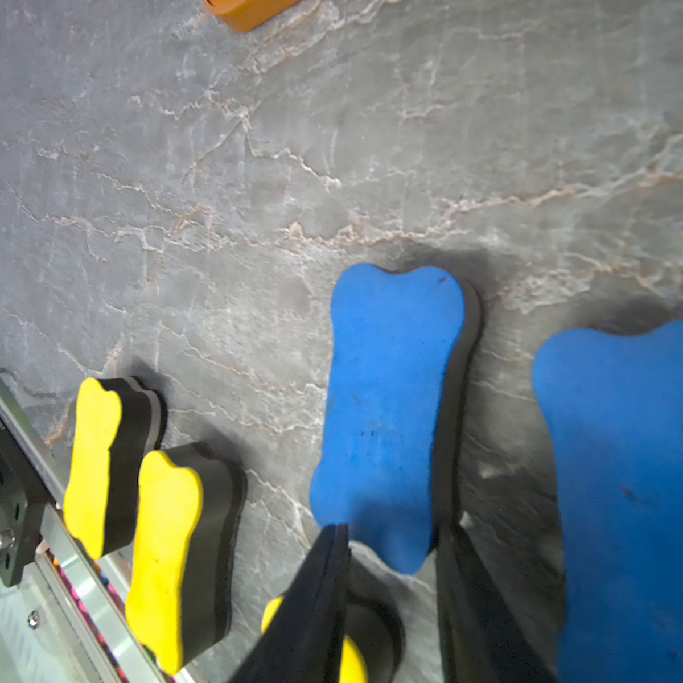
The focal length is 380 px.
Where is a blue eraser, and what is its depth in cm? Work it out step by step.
Pixel: (402, 319)
Edges: (366, 545), (411, 271)
Size in pixels = √((411 − 366)² + (545 − 271)²) = 278 px
Actual size ≈ 6.3 cm
Distance = focal length × actual size / size in pixels = 380 × 6.3 / 278 = 8.6 cm
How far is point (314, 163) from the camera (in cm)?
13.3
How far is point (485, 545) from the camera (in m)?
0.102
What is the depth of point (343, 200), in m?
0.127
